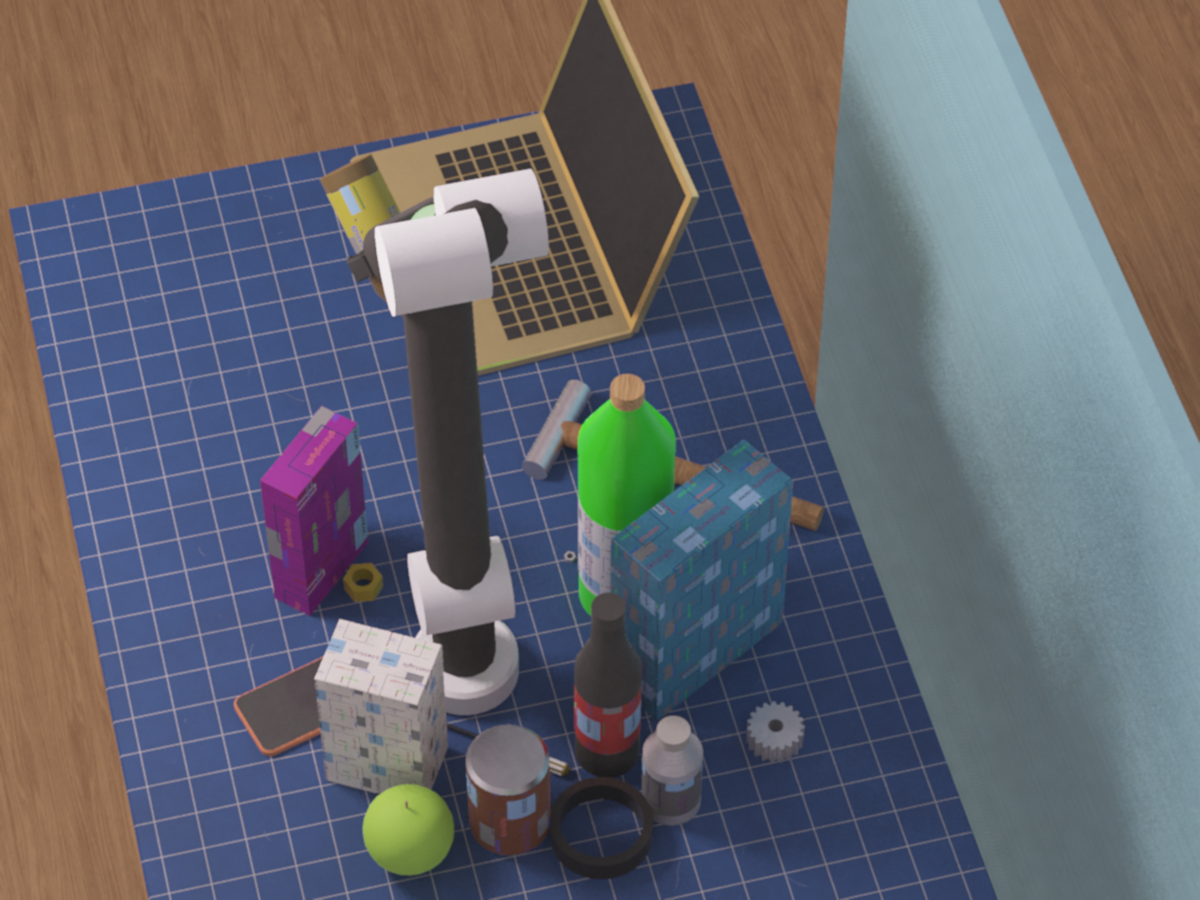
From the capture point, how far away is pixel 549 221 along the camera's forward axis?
3.624 meters

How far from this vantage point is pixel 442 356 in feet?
9.652

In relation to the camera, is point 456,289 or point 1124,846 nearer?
point 456,289

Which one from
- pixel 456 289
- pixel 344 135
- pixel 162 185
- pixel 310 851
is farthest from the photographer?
pixel 344 135

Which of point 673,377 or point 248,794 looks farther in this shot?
point 673,377

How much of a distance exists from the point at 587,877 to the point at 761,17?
2086 mm

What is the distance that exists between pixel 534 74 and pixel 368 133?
253 millimetres

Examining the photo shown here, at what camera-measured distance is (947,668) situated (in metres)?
3.892

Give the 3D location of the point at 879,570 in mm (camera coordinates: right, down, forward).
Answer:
(328, 141, 4125)

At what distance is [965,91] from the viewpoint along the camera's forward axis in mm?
3366

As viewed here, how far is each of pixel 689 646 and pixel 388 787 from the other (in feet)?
0.994

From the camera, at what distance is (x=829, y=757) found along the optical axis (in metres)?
3.241

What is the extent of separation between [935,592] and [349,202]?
969mm

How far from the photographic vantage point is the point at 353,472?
3.281 m

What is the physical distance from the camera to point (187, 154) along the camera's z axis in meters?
4.817

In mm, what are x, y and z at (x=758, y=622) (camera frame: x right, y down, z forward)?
(148, 162, 3292)

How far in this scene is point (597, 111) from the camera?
11.766 ft
